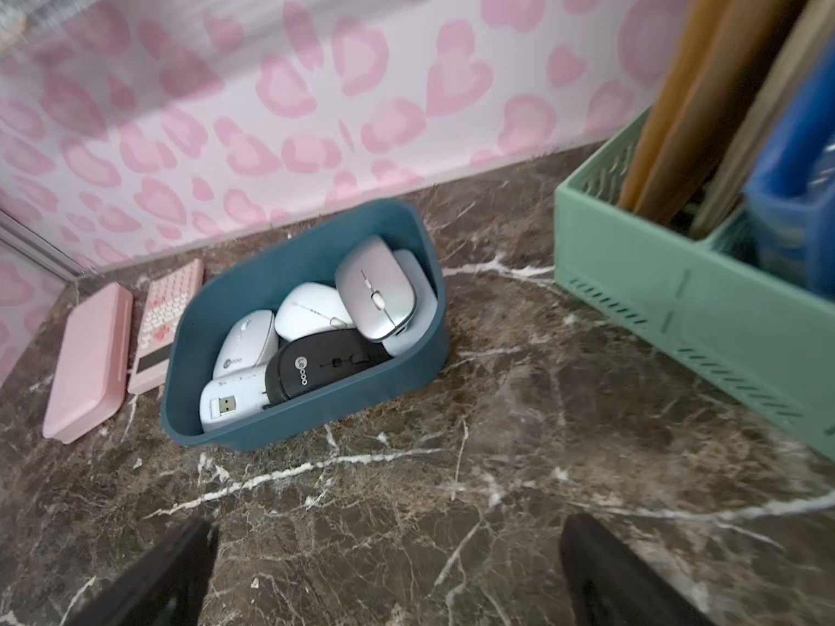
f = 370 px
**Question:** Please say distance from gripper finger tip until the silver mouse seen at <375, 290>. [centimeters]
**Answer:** 21.6

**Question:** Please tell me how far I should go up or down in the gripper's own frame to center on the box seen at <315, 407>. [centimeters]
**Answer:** down: 7.8

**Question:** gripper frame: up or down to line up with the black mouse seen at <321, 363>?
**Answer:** down

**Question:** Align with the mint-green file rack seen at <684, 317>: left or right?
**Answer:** right

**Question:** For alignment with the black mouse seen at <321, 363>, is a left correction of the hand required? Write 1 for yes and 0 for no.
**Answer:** 1

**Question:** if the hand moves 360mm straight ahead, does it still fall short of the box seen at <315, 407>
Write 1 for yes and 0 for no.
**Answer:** 0

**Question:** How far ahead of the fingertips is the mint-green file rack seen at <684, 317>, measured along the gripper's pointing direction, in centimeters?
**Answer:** 12.7

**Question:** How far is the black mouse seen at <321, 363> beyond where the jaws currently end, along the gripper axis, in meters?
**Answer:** 0.179

